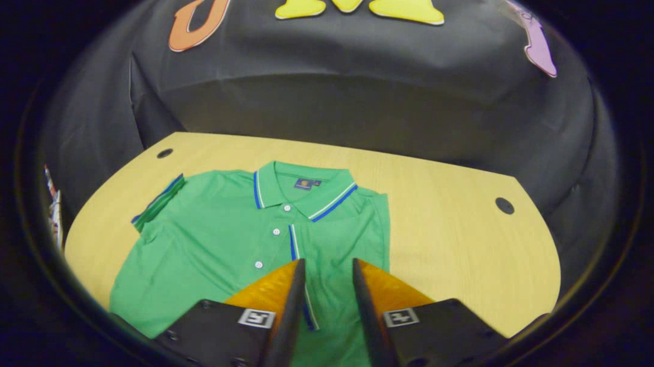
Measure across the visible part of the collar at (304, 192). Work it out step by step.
Physical size ≈ 15.3 cm
Edge pixels: (254, 186), (346, 197)
Size in the image = sqrt((346 - 254)^2 + (197 - 186)^2) = 93 px
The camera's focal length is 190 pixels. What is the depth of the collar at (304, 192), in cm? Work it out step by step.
Depth = focal length * physical size / size in the image = 190 * 15.3 / 93 = 31.3 cm
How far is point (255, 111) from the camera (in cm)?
42.5
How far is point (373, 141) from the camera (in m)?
0.420
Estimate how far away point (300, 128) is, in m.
0.437
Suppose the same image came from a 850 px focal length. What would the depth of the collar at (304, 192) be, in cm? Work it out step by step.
Depth = focal length * physical size / size in the image = 850 * 15.3 / 93 = 139.8 cm
